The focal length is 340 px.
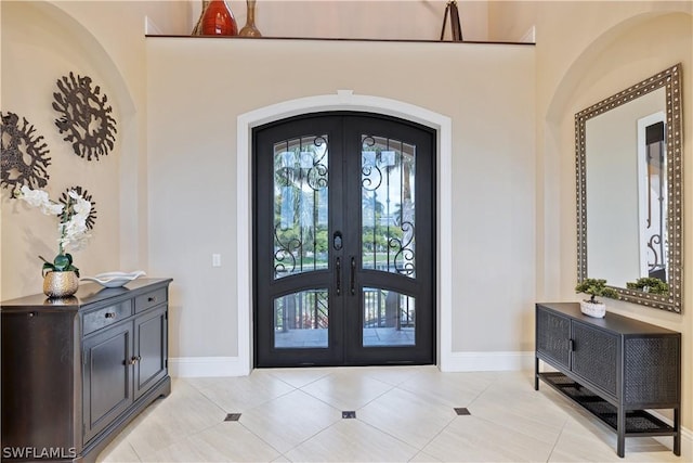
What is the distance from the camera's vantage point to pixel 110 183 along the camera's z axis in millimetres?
3066

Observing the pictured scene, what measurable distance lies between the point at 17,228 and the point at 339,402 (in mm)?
2600

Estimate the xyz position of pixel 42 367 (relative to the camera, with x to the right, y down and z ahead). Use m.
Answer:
(-1.73, 0.77, 1.93)

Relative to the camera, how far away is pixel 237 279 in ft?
11.0

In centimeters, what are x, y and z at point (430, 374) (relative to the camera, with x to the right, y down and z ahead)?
(84, 143, 339)

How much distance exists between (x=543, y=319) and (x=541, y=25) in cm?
286

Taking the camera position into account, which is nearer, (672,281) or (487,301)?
(672,281)

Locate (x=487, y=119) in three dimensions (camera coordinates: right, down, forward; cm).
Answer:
(144, -114, 346)

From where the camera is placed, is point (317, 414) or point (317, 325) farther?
point (317, 325)

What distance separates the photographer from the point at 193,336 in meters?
3.36

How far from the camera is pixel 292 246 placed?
361 centimetres

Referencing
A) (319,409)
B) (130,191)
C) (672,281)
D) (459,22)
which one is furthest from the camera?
(459,22)

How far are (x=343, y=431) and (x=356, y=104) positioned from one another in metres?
2.86

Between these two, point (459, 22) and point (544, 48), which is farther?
point (459, 22)

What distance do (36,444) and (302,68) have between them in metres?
3.45

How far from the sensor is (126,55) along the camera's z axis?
3.03 m

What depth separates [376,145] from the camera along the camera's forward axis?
3629mm

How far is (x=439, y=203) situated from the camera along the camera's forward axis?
3510mm

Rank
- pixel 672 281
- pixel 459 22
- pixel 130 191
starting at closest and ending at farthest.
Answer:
1. pixel 672 281
2. pixel 130 191
3. pixel 459 22

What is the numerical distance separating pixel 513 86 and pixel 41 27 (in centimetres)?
402

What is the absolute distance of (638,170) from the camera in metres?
2.47

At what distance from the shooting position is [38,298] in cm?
210

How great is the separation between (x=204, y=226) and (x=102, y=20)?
185 centimetres
